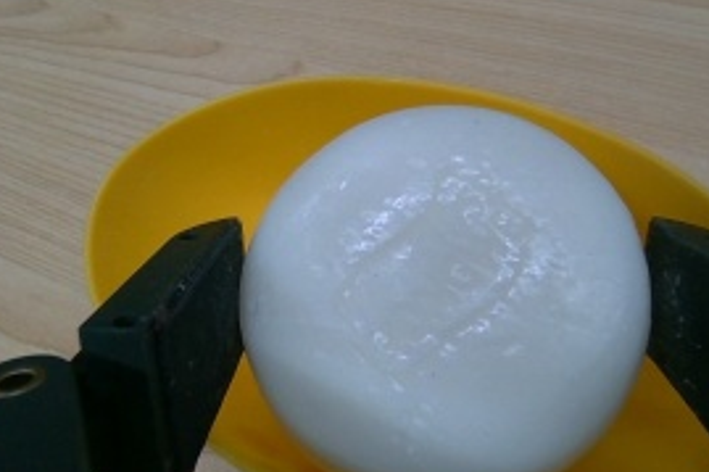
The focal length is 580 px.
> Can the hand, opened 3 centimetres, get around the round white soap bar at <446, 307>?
no
